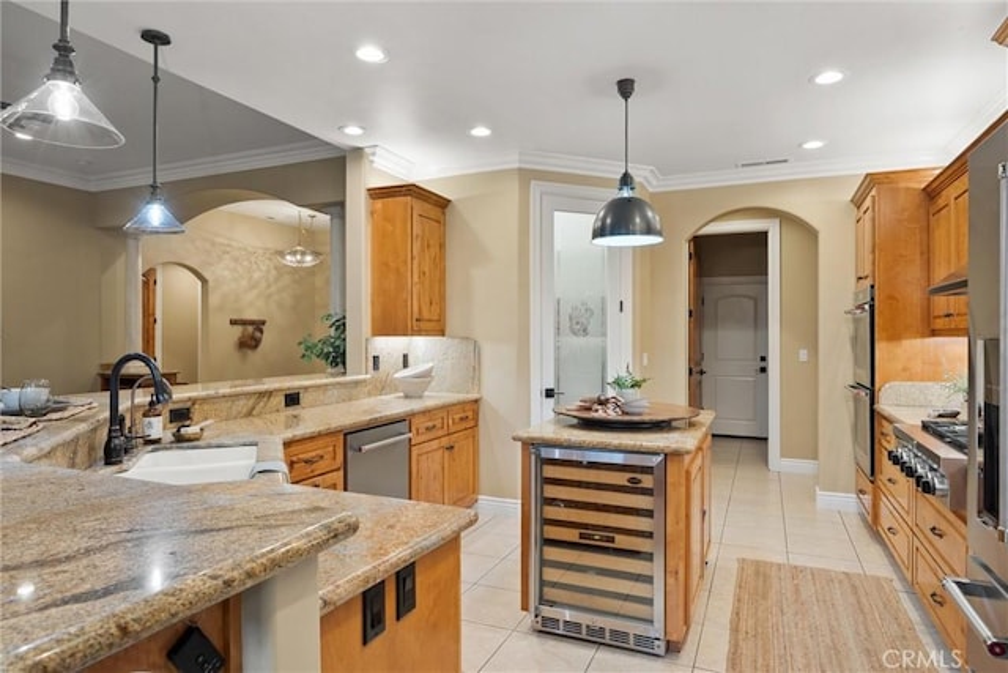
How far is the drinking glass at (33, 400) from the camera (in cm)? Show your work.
Edges: (35, 379), (35, 417)
Real size ≈ 14.5 cm
Size in the image = 417 - 379 = 38 px
Focal length ≈ 580 px
Depth = focal length * real size / size in the image = 580 * 14.5 / 38 = 221.3 cm
